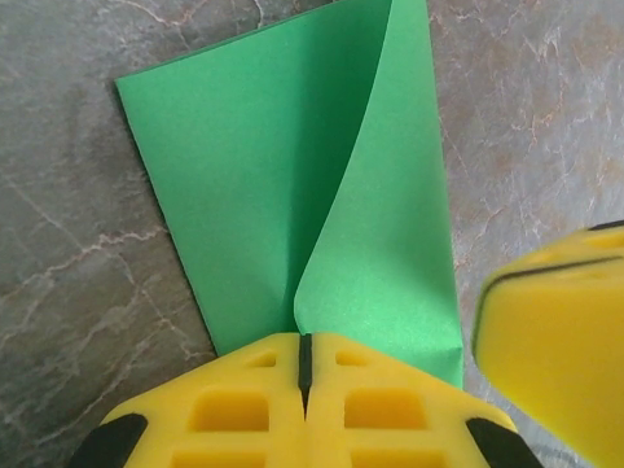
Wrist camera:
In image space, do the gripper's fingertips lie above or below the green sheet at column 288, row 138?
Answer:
below
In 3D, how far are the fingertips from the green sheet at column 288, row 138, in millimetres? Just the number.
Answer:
41
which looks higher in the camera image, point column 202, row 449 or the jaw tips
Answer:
the jaw tips
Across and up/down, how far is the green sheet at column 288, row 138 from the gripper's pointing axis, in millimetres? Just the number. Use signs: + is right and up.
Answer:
-3, 38
